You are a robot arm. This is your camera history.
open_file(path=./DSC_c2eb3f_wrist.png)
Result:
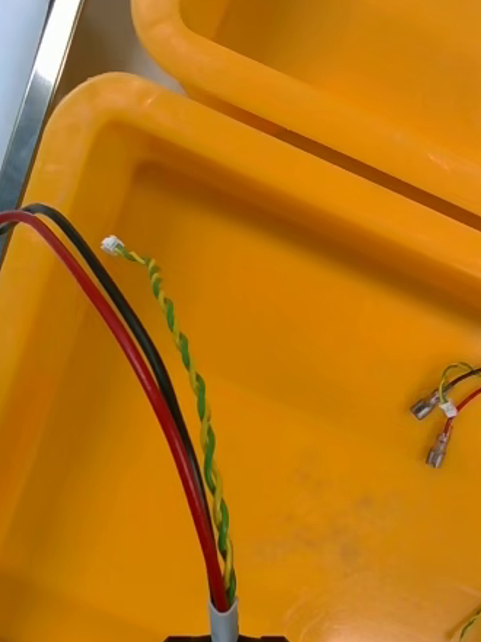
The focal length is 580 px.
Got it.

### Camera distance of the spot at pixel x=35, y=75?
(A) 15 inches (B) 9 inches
(B) 9 inches

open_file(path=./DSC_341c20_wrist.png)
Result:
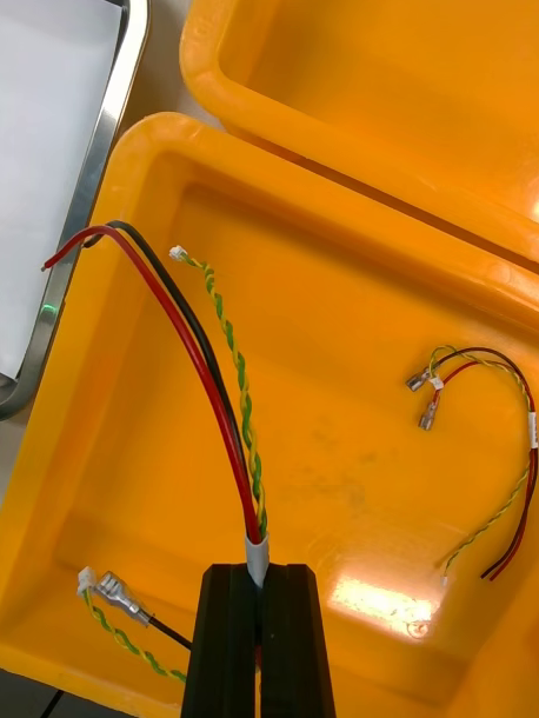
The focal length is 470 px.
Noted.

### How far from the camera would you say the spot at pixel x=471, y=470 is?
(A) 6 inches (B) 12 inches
(B) 12 inches

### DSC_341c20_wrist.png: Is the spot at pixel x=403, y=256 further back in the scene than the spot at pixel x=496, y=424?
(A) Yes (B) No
(B) No

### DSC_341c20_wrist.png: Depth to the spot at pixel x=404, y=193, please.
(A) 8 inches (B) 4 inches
(A) 8 inches

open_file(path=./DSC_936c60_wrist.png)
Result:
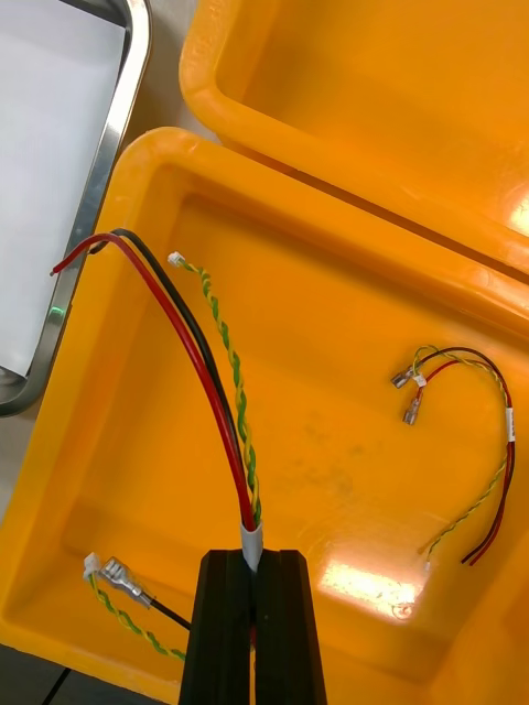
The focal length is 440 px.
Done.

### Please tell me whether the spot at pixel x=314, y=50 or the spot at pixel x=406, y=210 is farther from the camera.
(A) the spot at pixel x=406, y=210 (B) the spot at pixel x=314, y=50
(B) the spot at pixel x=314, y=50

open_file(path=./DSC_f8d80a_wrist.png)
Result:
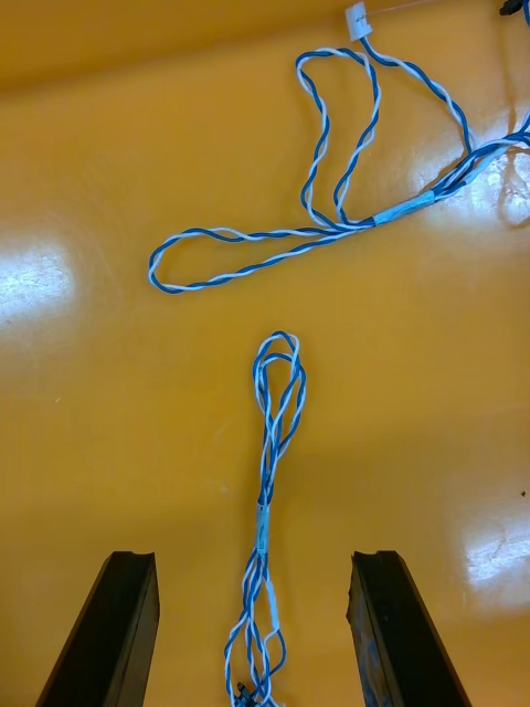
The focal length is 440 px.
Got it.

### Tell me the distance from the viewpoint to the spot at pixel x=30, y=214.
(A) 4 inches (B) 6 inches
(B) 6 inches

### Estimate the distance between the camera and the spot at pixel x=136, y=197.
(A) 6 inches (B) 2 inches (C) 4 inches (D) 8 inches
(A) 6 inches

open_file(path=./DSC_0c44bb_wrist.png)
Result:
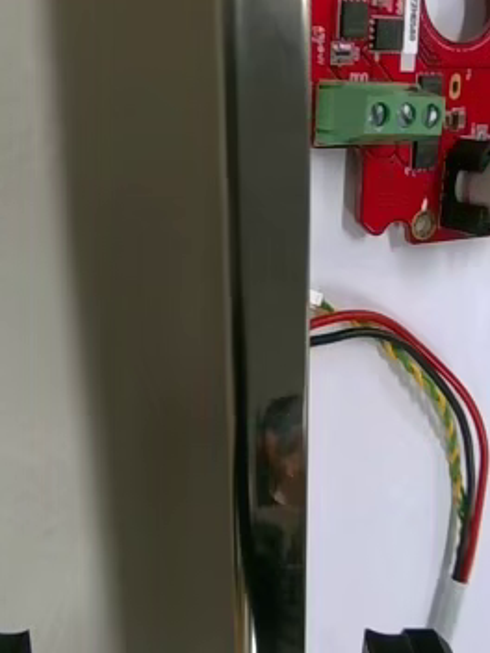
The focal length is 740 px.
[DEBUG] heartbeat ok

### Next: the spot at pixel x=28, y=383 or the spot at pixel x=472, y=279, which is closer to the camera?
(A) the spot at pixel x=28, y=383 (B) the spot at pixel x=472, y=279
(A) the spot at pixel x=28, y=383

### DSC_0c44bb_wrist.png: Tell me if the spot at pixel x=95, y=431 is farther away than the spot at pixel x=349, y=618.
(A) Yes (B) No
(B) No

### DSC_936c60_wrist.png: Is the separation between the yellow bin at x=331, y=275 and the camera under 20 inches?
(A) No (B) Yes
(B) Yes

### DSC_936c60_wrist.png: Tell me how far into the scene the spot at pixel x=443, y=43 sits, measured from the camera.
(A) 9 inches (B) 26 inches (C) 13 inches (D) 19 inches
(A) 9 inches

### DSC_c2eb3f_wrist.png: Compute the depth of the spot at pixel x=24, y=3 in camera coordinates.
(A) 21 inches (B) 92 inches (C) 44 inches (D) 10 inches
(D) 10 inches

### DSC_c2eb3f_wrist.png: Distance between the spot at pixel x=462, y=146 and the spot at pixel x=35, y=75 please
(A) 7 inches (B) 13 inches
(A) 7 inches

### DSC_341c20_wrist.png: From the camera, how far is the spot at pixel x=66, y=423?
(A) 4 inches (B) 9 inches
(B) 9 inches

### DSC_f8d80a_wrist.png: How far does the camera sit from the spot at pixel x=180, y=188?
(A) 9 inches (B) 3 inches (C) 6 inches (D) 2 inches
(C) 6 inches

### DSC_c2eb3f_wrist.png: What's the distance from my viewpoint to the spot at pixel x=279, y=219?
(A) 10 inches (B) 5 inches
(A) 10 inches

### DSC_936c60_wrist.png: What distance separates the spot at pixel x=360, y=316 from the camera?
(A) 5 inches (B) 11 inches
(B) 11 inches

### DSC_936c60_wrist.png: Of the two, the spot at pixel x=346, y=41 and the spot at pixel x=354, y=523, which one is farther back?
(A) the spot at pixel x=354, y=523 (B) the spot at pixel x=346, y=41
(A) the spot at pixel x=354, y=523

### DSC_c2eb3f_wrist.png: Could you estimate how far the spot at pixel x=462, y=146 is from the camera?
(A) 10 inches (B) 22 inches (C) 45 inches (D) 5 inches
(A) 10 inches

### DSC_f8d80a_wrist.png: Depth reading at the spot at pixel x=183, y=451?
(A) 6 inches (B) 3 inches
(A) 6 inches

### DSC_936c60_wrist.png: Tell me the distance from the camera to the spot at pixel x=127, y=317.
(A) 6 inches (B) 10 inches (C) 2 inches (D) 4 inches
(B) 10 inches

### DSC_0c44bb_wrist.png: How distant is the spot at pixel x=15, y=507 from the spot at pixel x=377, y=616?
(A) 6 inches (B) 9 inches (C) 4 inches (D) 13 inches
(C) 4 inches

